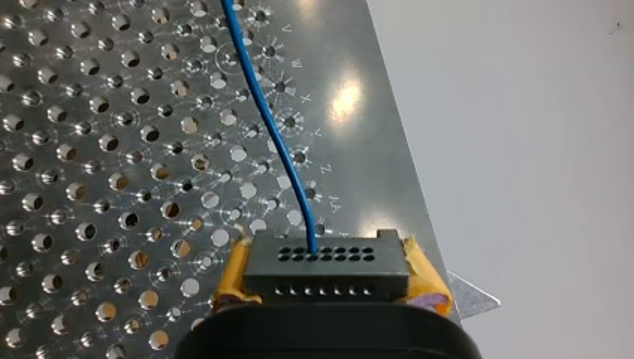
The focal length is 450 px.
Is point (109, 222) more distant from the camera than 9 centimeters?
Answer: yep
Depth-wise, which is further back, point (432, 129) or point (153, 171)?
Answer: point (432, 129)
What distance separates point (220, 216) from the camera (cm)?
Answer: 23.1
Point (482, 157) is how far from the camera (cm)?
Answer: 27.8
